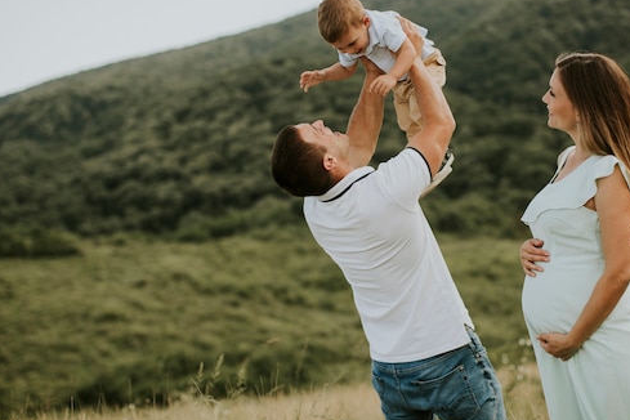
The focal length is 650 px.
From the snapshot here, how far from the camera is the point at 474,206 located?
101 ft

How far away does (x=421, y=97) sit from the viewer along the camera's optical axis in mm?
2408

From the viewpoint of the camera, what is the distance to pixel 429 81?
249 cm

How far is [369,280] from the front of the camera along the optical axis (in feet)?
7.96

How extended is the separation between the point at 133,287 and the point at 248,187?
42.1 feet

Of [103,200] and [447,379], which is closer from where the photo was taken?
[447,379]

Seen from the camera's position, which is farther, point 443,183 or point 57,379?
point 443,183

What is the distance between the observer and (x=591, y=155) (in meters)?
2.25

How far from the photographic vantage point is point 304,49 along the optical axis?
5329 cm

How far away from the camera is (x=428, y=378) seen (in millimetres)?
2326

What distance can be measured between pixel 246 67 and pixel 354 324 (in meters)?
30.5

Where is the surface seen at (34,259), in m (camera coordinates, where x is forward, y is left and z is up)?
(24.60, 10.34, -1.82)

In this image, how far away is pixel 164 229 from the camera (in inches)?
1250

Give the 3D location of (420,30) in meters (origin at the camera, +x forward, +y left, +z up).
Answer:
(2.98, -0.49, 0.84)

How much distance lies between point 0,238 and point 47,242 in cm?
190

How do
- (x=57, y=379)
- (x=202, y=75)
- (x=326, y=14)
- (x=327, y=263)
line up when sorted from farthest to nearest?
(x=202, y=75) → (x=327, y=263) → (x=57, y=379) → (x=326, y=14)

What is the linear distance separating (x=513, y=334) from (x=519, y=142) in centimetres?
2018

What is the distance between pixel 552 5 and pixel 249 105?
2377 cm

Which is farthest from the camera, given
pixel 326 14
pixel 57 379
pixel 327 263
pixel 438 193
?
pixel 438 193

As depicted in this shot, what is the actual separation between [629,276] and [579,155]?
0.51 meters

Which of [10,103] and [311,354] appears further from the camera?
[10,103]

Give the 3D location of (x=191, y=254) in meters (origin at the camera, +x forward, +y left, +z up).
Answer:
(26.45, 4.96, -1.78)

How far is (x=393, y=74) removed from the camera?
102 inches
